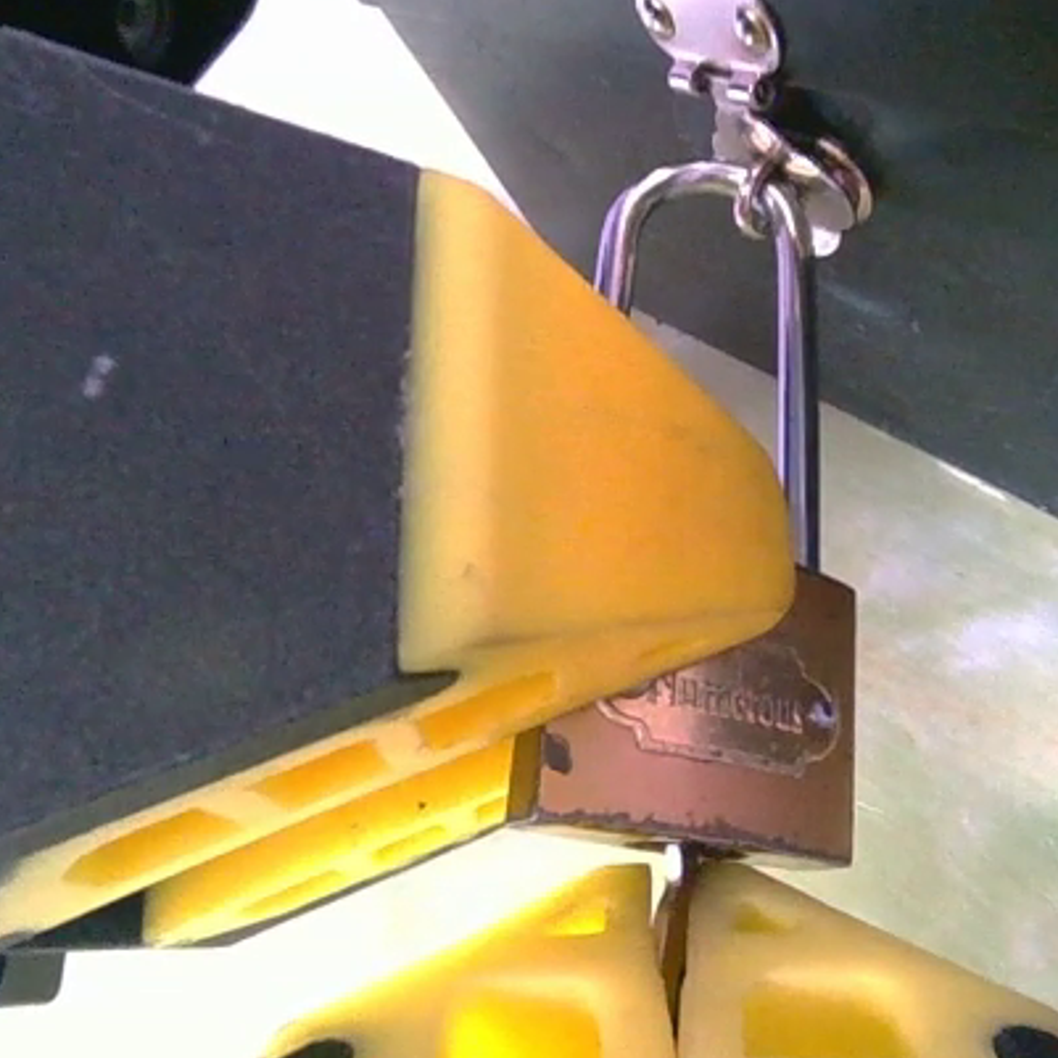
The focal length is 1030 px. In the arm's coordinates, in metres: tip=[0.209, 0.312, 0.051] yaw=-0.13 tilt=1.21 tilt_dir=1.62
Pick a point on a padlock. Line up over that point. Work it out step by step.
Padlock: pixel (718, 755)
Going straight down, the gripper lands at: (673, 921)
Gap right in the image ≈ 0.011 m
Gap up in the image ≈ 0.008 m
Image right, in the arm's axes = (cos(yaw), sin(yaw)) = (cos(-0.13), sin(-0.13)) = (0.992, -0.130)
Image up, in the arm's axes = (-sin(yaw), cos(yaw)) = (0.130, 0.992)
Move = gap right × image right + gap up × image up = 0.011 × (0.992, -0.130) + 0.008 × (0.130, 0.992) = (0.012, 0.007) m
Target = tip + move = (0.209, 0.312) + (0.012, 0.007) = (0.221, 0.319) m
Length of the move = √(0.012² + 0.007²) = 0.014 m
Lined up to begin with (within 0.02 m)? 0.014 < 0.02, so yes
